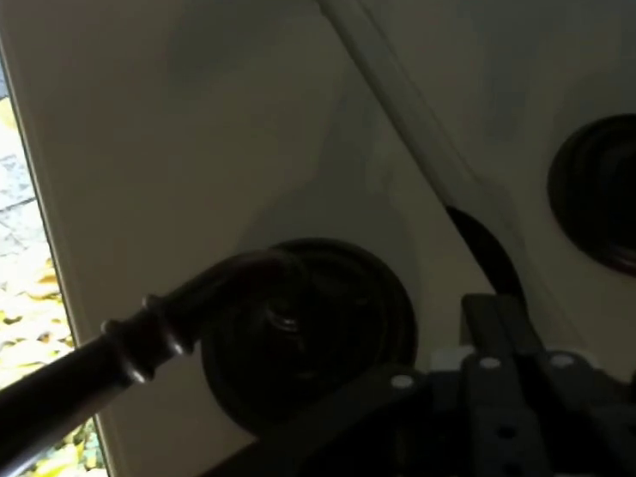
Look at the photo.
I want to know how far point (626,353) is from the camera. Report lengths in mm. -> 199
From the camera, how far is point (239,39) in mm? -> 286
Point (169,390) to point (239,39), how far in mm? -> 158
which one is more distant point (256,286) or point (455,392) -> point (256,286)
Work out how far point (272,64) is from the camera's viewpoint. Report lengths in mm. -> 276
Can you tell how far point (169,390) is from the camera in mm? -> 208
